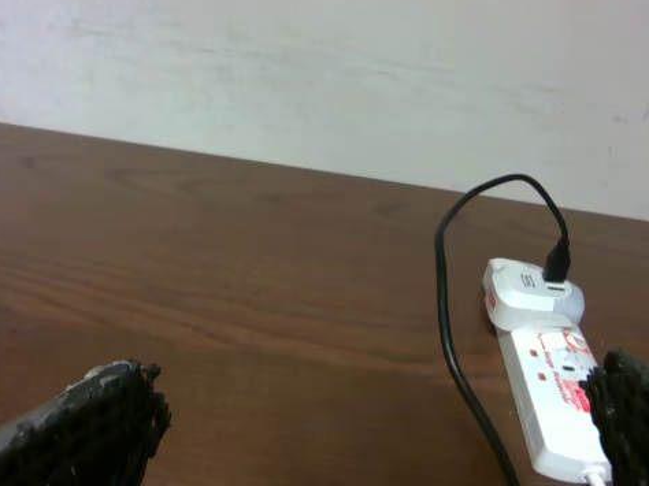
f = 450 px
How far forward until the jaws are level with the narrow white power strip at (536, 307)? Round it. 22 cm
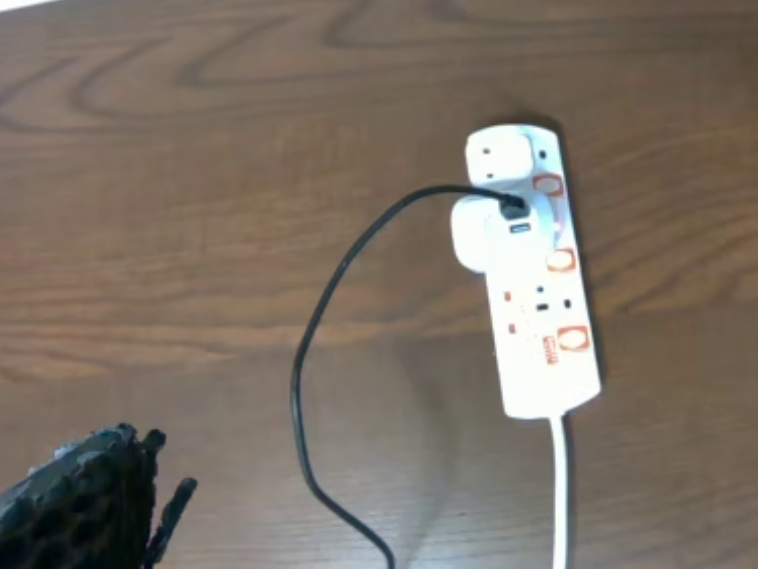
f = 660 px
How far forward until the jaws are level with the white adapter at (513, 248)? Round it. 31 cm
